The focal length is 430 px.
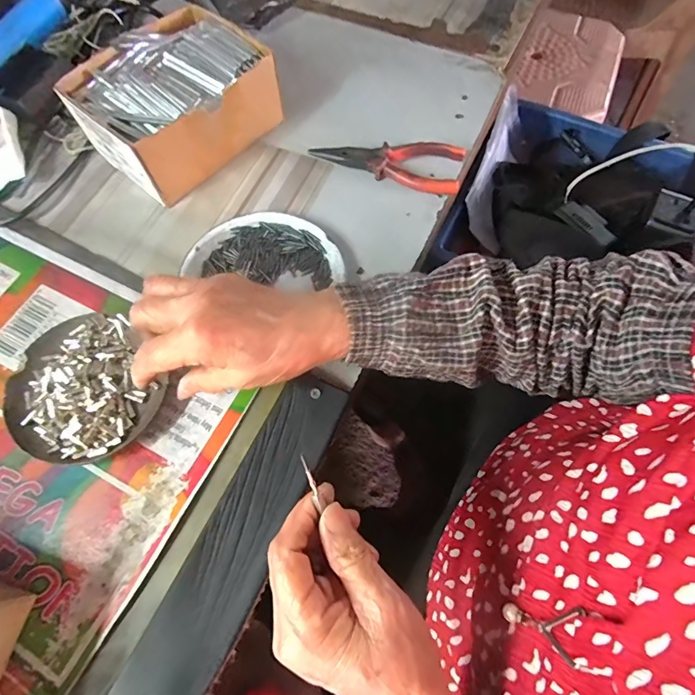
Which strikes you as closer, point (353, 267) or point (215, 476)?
point (215, 476)

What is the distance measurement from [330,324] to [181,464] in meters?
0.151

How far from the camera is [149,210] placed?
40.7 centimetres

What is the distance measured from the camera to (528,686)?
0.240m

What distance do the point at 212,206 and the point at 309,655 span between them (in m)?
0.364

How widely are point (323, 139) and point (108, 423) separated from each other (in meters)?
0.345

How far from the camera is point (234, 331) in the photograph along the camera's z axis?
0.250 metres

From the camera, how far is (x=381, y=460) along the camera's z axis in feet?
3.123

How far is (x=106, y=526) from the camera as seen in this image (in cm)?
29.0

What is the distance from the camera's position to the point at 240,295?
0.265m

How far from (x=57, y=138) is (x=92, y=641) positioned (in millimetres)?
454

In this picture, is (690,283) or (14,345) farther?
(14,345)

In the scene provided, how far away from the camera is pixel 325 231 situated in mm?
389

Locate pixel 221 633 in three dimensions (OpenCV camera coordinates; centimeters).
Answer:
(-7.7, 17.4, 26.1)

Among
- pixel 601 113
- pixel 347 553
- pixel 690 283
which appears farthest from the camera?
pixel 601 113

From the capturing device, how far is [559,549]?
0.860 ft

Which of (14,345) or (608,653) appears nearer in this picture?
(608,653)

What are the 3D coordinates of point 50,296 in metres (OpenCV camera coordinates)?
(-0.253, -0.043, 0.366)

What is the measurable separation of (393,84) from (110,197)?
31.7 cm

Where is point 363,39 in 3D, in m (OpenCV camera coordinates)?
(0.018, -0.357, 0.497)

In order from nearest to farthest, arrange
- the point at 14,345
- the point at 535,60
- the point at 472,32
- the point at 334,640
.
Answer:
the point at 334,640, the point at 14,345, the point at 472,32, the point at 535,60

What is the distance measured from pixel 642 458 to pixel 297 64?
0.514 meters

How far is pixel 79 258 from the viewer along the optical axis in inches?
15.08
